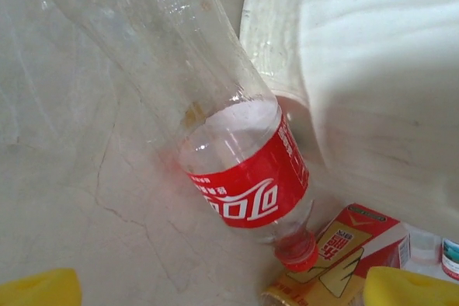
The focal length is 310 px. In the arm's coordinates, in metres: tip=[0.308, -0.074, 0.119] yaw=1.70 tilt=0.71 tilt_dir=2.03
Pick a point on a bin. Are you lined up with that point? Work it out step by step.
Bin: pixel (379, 98)
Spot straight below the gripper: (107, 200)
Gap right in the image: about 0.085 m
Gap up in the image: about 0.054 m
Image right, in the arm's axes = (cos(yaw), sin(yaw)) = (cos(1.70), sin(1.70)) = (-0.129, 0.992)
Image up, in the arm's axes = (-sin(yaw), cos(yaw)) = (-0.992, -0.129)
Move = gap right * image right + gap up * image up = 0.085 * (-0.129, 0.992) + 0.054 * (-0.992, -0.129) = (-0.065, 0.077) m
New position = tip + move = (0.308, -0.074) + (-0.065, 0.077) = (0.243, 0.003) m
Length of the move = sqrt((-0.065)^2 + 0.077^2) = 0.101 m
Lined up (within 0.02 m)? 0.101 >= 0.02, so no
